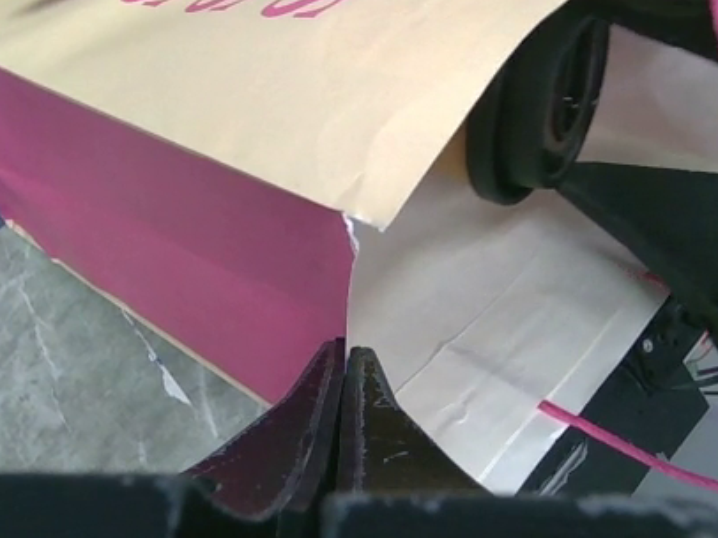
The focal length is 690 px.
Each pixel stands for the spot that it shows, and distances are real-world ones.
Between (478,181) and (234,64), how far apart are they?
0.10 metres

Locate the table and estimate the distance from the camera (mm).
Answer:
(27,363), 327 mm

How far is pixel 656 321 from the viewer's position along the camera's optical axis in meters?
0.51

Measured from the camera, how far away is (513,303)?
0.884 feet

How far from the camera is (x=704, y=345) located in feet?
1.73

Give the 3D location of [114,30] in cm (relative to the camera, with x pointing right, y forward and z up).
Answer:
(-6.5, 18.5, 6.3)

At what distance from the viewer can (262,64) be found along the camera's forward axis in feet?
0.50

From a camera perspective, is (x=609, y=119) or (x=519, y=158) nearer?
(x=519, y=158)

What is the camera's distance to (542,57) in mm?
202

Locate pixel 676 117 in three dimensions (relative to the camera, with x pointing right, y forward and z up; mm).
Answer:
(125, 269, 60)

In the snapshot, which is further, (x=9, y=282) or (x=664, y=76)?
(x=9, y=282)

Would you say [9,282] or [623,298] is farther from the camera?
[9,282]

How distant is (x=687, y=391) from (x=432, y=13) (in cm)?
45.0

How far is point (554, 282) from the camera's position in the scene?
0.904 ft

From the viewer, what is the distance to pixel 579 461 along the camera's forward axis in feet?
1.47

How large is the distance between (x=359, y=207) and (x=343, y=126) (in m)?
0.02

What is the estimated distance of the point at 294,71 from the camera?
0.15 meters

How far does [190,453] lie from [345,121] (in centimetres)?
26.2
